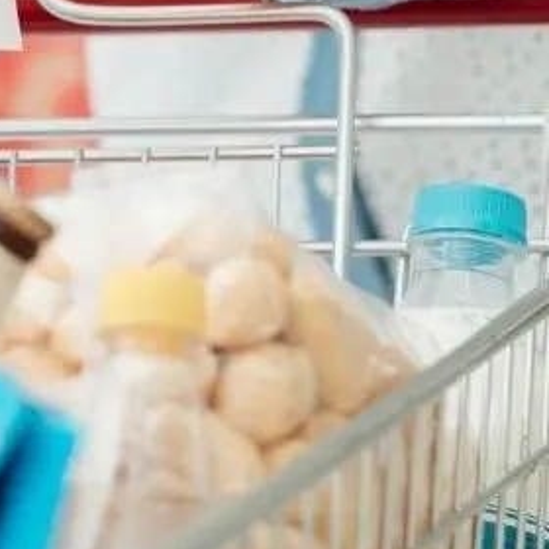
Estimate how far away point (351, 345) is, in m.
1.406
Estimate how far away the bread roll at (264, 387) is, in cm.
138.5
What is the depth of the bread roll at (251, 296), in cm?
139.5
